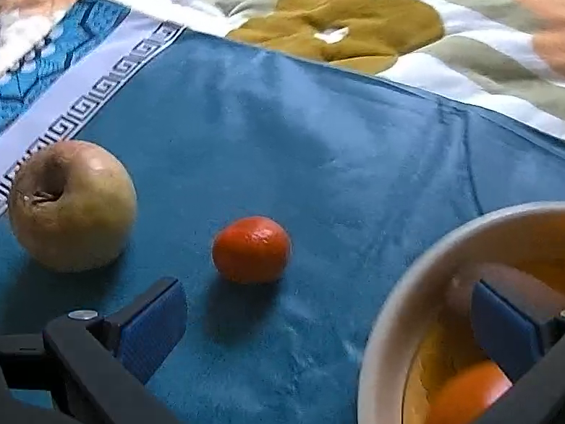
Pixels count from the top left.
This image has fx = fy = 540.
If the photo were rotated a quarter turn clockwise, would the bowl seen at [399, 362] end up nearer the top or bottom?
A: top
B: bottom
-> B
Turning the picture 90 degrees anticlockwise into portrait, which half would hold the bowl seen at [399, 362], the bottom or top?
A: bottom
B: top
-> B
